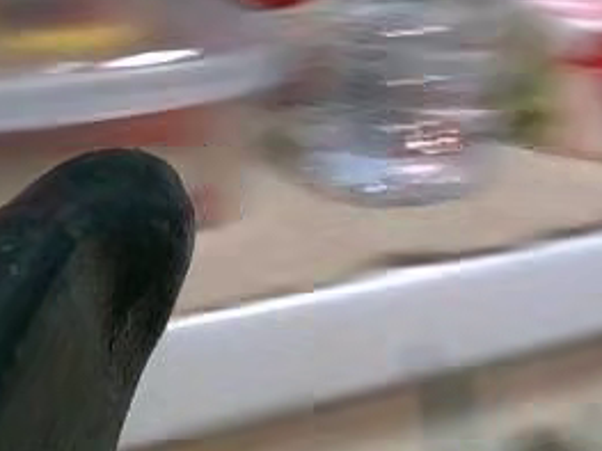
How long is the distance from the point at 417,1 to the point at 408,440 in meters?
0.151

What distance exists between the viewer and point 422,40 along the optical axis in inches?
12.17

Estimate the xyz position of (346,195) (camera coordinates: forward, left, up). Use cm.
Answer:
(32.0, -1.6, 1.0)

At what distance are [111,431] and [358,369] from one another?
212mm

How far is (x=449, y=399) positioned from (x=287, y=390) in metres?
0.070

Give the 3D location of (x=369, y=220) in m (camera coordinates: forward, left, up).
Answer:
(0.317, -0.024, 0.001)

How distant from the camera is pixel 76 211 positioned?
0.269 ft

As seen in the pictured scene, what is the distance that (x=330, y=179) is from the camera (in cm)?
31.4

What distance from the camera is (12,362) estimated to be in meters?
0.067

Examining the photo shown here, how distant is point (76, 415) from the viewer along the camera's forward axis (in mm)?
79

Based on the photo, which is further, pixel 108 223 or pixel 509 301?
pixel 509 301

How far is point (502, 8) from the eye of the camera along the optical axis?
32.0 cm

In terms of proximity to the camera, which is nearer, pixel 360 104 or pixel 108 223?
pixel 108 223

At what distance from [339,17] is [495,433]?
164mm

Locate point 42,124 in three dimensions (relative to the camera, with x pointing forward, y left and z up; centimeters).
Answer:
(26.9, 7.3, 2.9)

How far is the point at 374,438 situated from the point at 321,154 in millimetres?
98

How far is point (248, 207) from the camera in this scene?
12.91 inches

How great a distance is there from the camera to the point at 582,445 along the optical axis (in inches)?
14.55

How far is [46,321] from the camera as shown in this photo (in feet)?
0.233

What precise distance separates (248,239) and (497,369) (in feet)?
0.336
